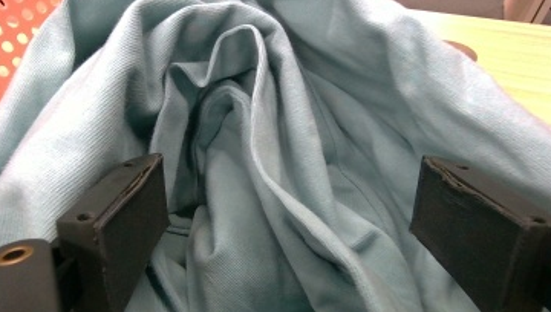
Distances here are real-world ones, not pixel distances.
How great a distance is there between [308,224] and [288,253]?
0.107 feet

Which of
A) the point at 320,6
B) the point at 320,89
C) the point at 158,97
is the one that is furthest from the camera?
the point at 320,89

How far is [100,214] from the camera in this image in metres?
0.06

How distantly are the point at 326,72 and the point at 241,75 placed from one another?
0.04 m

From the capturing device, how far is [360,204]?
138 mm

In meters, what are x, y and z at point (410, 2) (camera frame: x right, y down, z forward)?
(0.758, -0.864, 1.884)

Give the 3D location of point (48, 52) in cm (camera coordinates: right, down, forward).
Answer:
(-7.9, -3.6, 11.1)

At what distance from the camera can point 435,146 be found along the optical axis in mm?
110

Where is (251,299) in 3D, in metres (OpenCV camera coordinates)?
(-0.008, 0.046, 0.107)

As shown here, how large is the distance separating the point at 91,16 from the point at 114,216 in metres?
0.09

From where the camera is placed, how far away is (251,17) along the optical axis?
12.0 centimetres

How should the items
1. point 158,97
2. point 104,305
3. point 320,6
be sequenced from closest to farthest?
point 104,305 < point 158,97 < point 320,6

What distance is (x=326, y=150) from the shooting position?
0.15 m

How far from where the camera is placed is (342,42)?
12.9 centimetres

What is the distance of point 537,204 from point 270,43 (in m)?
0.09

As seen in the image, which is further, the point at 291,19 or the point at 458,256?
the point at 291,19

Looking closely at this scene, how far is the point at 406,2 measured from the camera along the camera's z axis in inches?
74.31

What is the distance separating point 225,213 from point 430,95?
3.02 inches

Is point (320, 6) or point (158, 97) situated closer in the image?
point (158, 97)

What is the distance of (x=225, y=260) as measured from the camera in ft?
0.34

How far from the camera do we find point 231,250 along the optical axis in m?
0.11

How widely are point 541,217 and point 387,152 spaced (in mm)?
80

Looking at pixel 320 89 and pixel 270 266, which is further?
pixel 320 89
